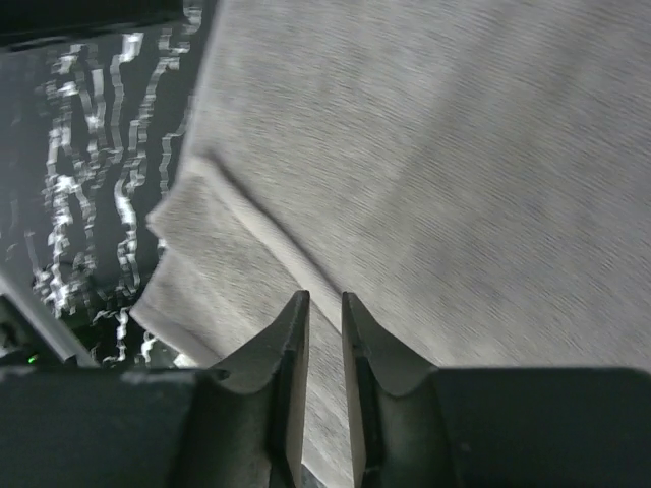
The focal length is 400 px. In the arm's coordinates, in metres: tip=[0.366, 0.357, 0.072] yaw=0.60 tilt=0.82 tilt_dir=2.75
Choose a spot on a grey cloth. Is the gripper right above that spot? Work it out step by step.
Grey cloth: at (434, 158)
Spot straight below the gripper: (386, 265)
Offset right in the image ≈ 0.023 m
Offset up in the image ≈ 0.052 m
Image right, in the arm's axes = (cos(yaw), sin(yaw)) = (cos(0.60), sin(0.60)) = (0.825, 0.565)
Image up, in the arm's axes = (-sin(yaw), cos(yaw)) = (-0.565, 0.825)
Move = offset right × image right + offset up × image up = 0.023 × (0.825, 0.565) + 0.052 × (-0.565, 0.825) = (-0.010, 0.056) m
New position = tip + move = (0.366, 0.357) + (-0.010, 0.056) = (0.356, 0.413) m
Length of the move = √((-0.010)² + 0.056²) = 0.057 m
Lined up (within 0.02 m)? 0.057 ≥ 0.02, so no
